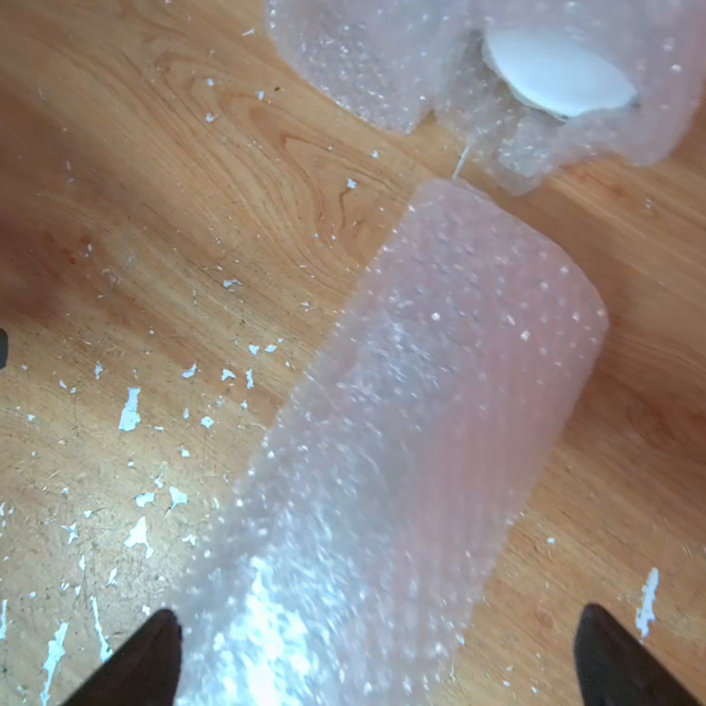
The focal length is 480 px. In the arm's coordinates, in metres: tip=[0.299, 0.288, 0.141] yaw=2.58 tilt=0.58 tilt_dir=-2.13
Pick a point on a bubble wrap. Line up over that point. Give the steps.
Bubble wrap: pixel (378, 13)
Spot straight below the gripper: (382, 514)
Offset right in the picture ≈ -0.003 m
Offset up in the picture ≈ 0.186 m
Picture right, in the arm's axes = (cos(yaw), sin(yaw)) = (cos(2.58), sin(2.58)) = (-0.846, 0.533)
Picture up, in the arm's axes = (-sin(yaw), cos(yaw)) = (-0.533, -0.846)
Move = offset right · picture right + offset up · picture up = -0.003 · (-0.846, 0.533) + 0.186 · (-0.533, -0.846) = (-0.097, -0.159) m
Goal = tip + move = (0.299, 0.288) + (-0.097, -0.159) = (0.202, 0.129) m
Distance to move = √((-0.097)² + (-0.159)²) = 0.186 m
Lined up already (within 0.02 m)? 0.186 ≥ 0.02, so no
